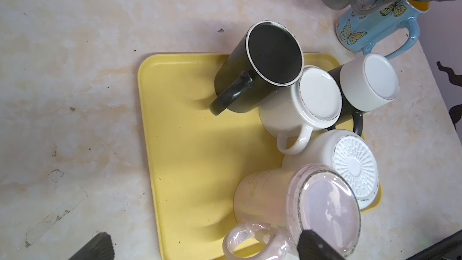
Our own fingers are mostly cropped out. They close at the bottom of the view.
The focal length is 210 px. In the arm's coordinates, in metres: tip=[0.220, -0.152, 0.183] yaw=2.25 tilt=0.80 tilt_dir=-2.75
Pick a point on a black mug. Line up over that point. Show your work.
Black mug: at (263, 66)
Where the gripper would land: (163, 215)
Offset right in the image ≈ 0.093 m
Offset up in the image ≈ 0.150 m
Image right, in the arm's axes = (cos(yaw), sin(yaw)) = (cos(2.25), sin(2.25)) = (-0.628, 0.778)
Image up, in the arm's axes = (-sin(yaw), cos(yaw)) = (-0.778, -0.628)
Move = offset right × image right + offset up × image up = 0.093 × (-0.628, 0.778) + 0.150 × (-0.778, -0.628) = (-0.175, -0.022) m
New position = tip + move = (0.220, -0.152) + (-0.175, -0.022) = (0.045, -0.174) m
Distance to move = √((-0.175)² + (-0.022)²) = 0.176 m
Already lined up (within 0.02 m)? 0.176 ≥ 0.02, so no
